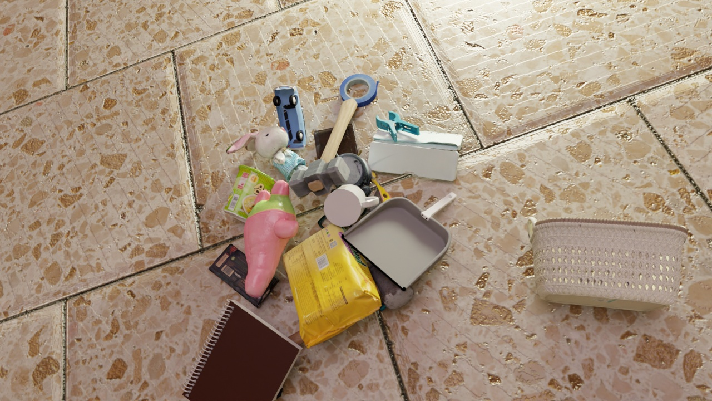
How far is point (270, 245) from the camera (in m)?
0.981
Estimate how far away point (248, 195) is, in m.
1.088
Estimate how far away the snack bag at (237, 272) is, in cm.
108.7
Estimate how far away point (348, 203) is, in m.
1.004
